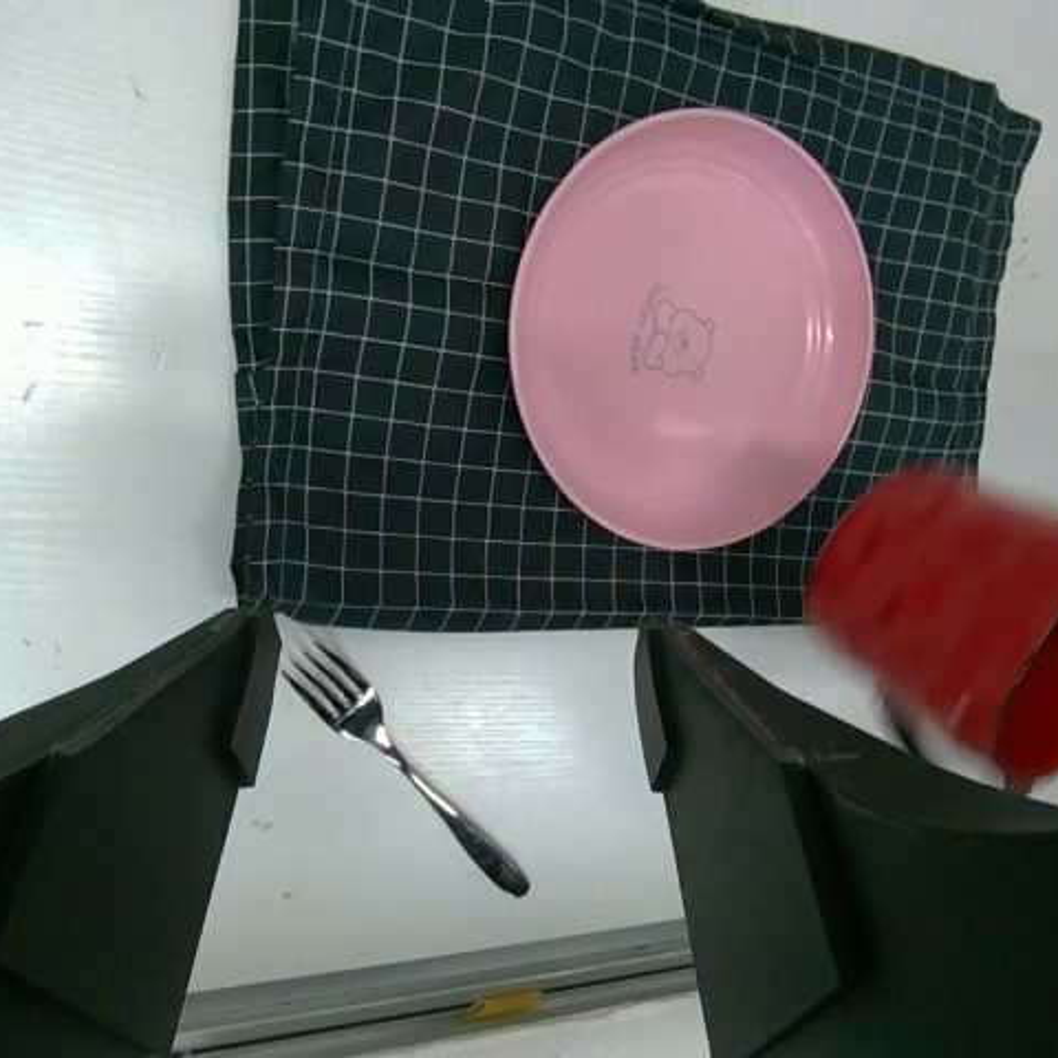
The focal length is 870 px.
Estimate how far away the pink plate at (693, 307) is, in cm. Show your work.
Actual size ≈ 19.7 cm
Edges: (692, 111), (692, 547)
Apparent size = 547 - 111 = 436 px
Distance = focal length × actual size / apparent size = 870 × 19.7 / 436 = 39.3 cm
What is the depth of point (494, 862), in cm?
44.5
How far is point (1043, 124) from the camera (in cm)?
48.6
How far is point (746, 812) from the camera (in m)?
0.094
